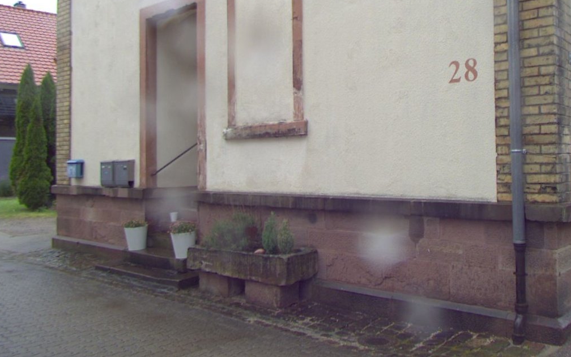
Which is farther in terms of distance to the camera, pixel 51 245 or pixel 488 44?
pixel 51 245

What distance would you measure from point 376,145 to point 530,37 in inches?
73.1

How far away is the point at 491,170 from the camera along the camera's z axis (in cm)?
501

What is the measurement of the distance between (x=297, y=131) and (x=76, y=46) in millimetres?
5802

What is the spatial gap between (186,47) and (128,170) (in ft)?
7.20

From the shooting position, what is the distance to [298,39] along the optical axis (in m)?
6.56

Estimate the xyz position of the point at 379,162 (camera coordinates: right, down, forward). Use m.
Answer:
(0.99, -0.16, 5.85)

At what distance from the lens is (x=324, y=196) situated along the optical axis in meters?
6.21

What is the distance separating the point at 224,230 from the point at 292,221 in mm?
808

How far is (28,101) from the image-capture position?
58.5 ft

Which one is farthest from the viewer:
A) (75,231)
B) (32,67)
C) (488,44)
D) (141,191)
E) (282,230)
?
(32,67)

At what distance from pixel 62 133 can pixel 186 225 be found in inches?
169

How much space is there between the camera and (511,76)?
479 centimetres

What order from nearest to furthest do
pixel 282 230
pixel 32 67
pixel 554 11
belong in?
pixel 554 11, pixel 282 230, pixel 32 67

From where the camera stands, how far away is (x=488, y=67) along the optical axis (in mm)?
4993

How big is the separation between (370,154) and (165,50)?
15.2ft

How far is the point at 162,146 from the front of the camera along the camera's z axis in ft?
29.8

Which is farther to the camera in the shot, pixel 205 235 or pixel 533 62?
pixel 205 235

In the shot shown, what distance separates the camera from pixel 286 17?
6.74m

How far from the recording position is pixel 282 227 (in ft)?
21.0

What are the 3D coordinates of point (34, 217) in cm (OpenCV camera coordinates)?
(-698, 104, 1619)

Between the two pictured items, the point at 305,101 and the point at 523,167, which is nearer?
the point at 523,167

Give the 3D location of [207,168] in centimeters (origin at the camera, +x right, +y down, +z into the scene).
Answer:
(-106, -14, 783)
